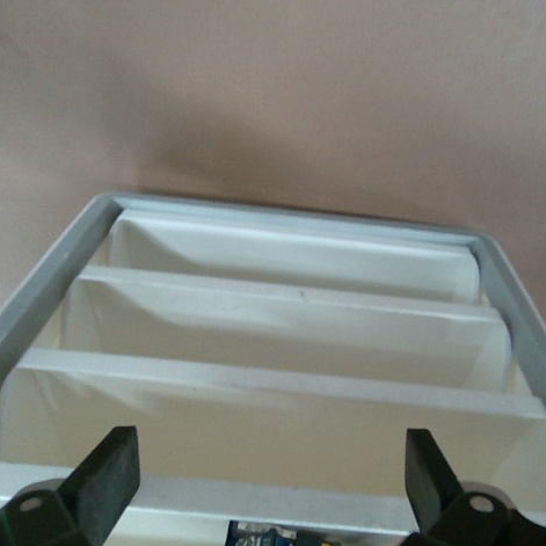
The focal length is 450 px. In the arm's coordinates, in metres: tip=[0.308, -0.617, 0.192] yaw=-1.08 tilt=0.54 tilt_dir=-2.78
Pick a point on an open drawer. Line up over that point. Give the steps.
Open drawer: at (274, 493)
Spot straight below the gripper: (306, 213)
Gap right in the image ≈ 0.001 m
Gap up in the image ≈ -0.009 m
Image right, in the arm's axes = (cos(yaw), sin(yaw)) = (cos(-1.08), sin(-1.08)) = (0.471, -0.882)
Image up, in the arm's axes = (-sin(yaw), cos(yaw)) = (0.882, 0.471)
Move = gap right × image right + gap up × image up = 0.001 × (0.471, -0.882) + (-0.009) × (0.882, 0.471) = (-0.007, -0.005) m
Goal = tip + move = (0.308, -0.617) + (-0.007, -0.005) = (0.301, -0.622) m
Length of the move = √((-0.007)² + (-0.005)²) = 0.009 m
Already lined up (within 0.02 m)? 0.009 < 0.02, so yes
